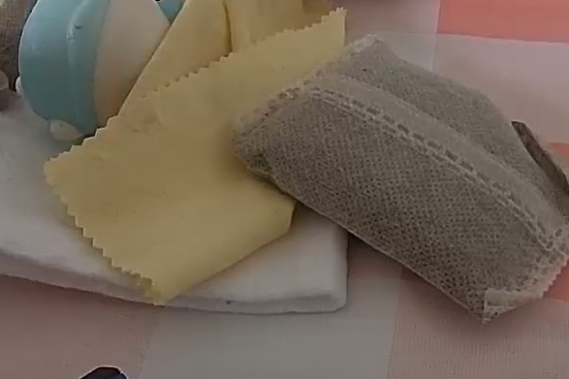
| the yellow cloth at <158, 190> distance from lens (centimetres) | 17.3 |
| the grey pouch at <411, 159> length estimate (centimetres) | 8.4 |
